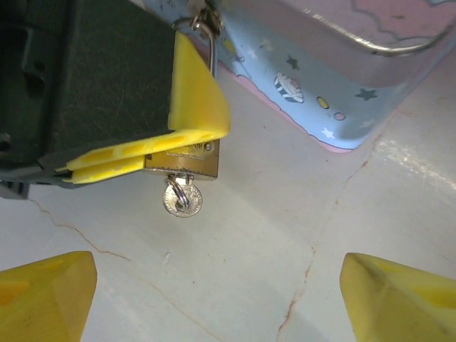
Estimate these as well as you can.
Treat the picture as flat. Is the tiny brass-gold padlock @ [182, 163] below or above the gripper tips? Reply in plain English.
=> In the picture, the tiny brass-gold padlock @ [182, 163] is above the gripper tips.
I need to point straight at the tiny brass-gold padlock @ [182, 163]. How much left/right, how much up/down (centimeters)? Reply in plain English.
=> You point straight at the tiny brass-gold padlock @ [182, 163] after moving 1.4 centimetres left and 2.1 centimetres up.
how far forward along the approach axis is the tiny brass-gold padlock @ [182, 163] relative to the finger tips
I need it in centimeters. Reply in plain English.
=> Along the tool axis, the tiny brass-gold padlock @ [182, 163] sits beyond the tool tip by 3.2 centimetres.
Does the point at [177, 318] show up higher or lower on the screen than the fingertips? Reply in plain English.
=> The point at [177, 318] is lower in the photo.
